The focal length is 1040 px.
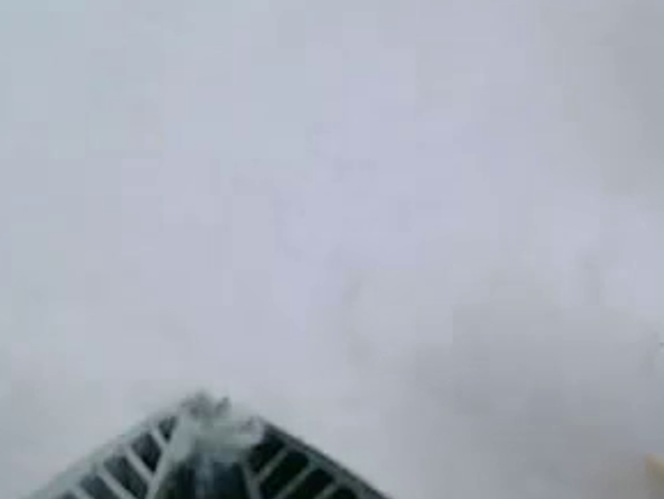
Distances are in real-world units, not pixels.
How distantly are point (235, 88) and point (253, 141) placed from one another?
1.9cm

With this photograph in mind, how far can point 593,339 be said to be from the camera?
9.22 inches

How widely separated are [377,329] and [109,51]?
0.363 feet

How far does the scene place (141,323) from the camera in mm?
234

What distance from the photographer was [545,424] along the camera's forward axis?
0.733 ft

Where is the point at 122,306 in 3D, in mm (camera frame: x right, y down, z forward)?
(-48, 13, 237)

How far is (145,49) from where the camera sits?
280 millimetres

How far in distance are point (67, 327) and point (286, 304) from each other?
0.164 ft

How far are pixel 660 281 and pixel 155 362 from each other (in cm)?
11.5

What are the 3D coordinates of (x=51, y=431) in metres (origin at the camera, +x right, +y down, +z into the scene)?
(-0.060, 0.039, 0.220)

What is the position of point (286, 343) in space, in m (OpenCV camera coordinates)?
(-0.010, 0.021, 0.232)

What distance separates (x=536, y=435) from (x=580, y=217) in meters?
0.057

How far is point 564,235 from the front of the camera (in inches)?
9.79

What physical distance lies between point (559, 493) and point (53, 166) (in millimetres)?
141

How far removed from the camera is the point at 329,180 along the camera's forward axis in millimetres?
257

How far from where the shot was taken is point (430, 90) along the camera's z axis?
0.896ft

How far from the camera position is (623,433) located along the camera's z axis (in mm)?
223

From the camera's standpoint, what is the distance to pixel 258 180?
257 millimetres
